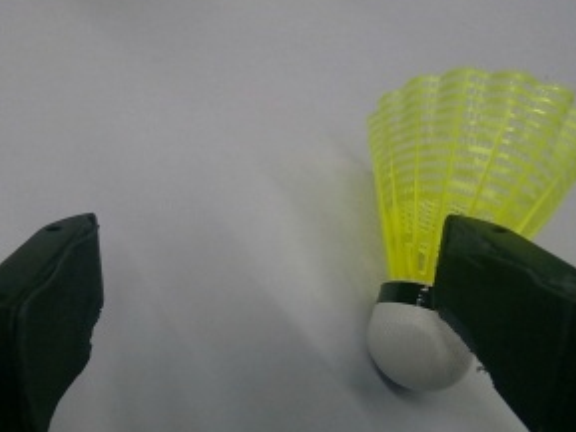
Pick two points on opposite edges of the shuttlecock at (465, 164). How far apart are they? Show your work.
True size ≈ 7.6 cm
Opposite edges: (369, 324), (522, 72)
Size in the image = sqrt((522 - 369)^2 + (324 - 72)^2) = 295 px
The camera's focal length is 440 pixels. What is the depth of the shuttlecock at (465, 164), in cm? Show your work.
Distance from the camera = focal length * true size / size in the image = 440 * 7.6 / 295 = 11.3 cm
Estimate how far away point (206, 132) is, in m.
0.167
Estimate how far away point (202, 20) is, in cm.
21.0
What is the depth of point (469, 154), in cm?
11.2
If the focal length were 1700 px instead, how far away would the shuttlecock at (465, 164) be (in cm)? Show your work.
Distance from the camera = focal length * true size / size in the image = 1700 * 7.6 / 295 = 43.8 cm
